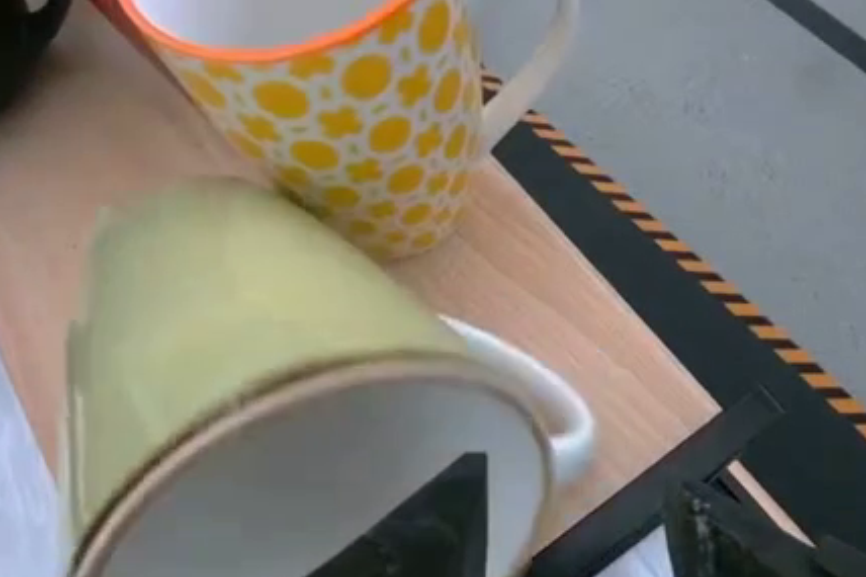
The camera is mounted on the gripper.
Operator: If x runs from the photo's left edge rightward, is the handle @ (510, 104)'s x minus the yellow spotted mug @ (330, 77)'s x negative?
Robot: No
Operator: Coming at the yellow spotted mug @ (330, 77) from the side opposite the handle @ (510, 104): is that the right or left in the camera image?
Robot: Left
